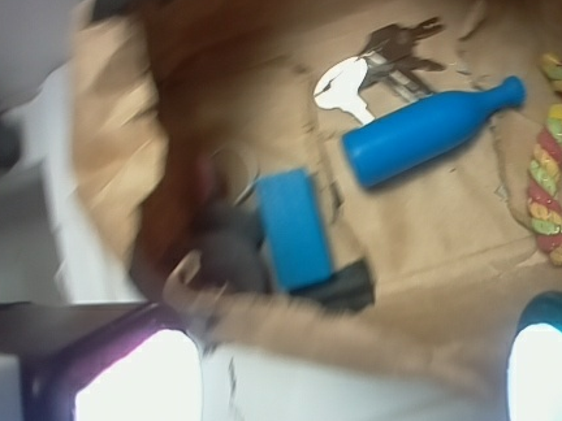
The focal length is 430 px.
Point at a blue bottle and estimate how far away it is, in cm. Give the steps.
Pixel: (431, 126)
Endpoints: (350, 164), (522, 84)
Apparent size = sqrt((522 - 350)**2 + (164 - 84)**2) = 190 px
Physical size ~ 10.9 cm
Depth = focal length * physical size / apparent size = 430 * 10.9 / 190 = 24.7 cm
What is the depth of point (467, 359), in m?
0.123
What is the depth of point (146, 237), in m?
0.139
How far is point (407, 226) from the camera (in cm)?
24.8
